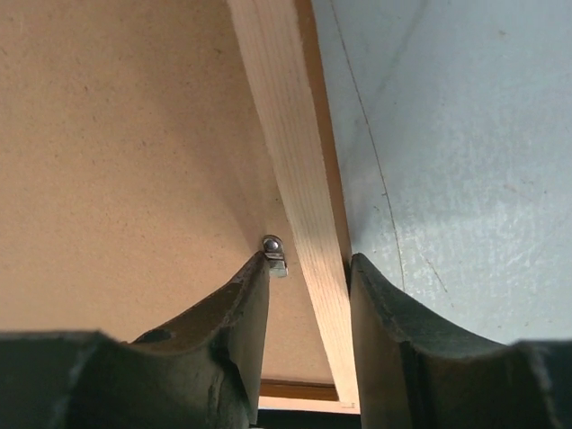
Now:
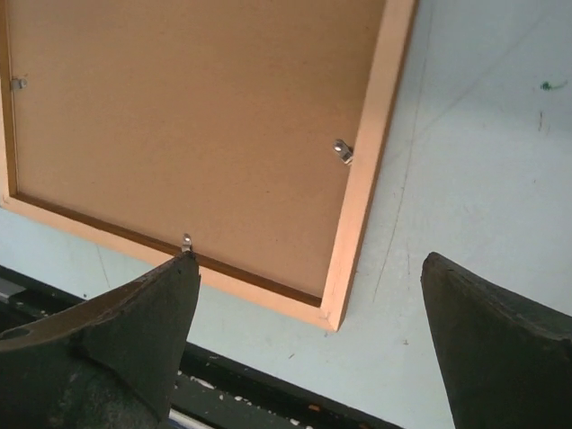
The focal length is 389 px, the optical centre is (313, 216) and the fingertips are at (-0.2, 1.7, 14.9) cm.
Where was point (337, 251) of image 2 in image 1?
[326, 338]
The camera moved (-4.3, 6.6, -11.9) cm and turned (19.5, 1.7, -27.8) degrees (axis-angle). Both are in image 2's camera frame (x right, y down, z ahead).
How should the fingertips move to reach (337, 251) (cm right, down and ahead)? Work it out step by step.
Same point in image 1: (326, 338)
Lens distortion: small
Without the rotation = (326, 338) rotated by (-19.5, -1.7, 27.8) degrees = (211, 489)
Shift in y = 489 - 251 = 238 px
Pixels from centre = 489 - 216 = 273 px
Depth = (focal length · move down - pixels from centre · move ahead) / shift = (389 · 6.6 - 273 · (-11.9)) / 238 = (2567.4 - (-3248.7)) / 238 = 5816.1 / 238 = 24.4 cm
Right of the camera = (x - centre x) · depth / focal length = (337 - 313) · 24.4 / 389 = 1.5 cm
Down from the camera = (y - centre y) · depth / focal length = (251 - 216) · 24.4 / 389 = 2.2 cm
Offset = (right, down, depth) - fingertips = (1.5, 2.2, 24.4) - (-0.2, 1.7, 14.9) = (1.7, 0.5, 9.5) cm
Would closing now pinch that exact spot? no
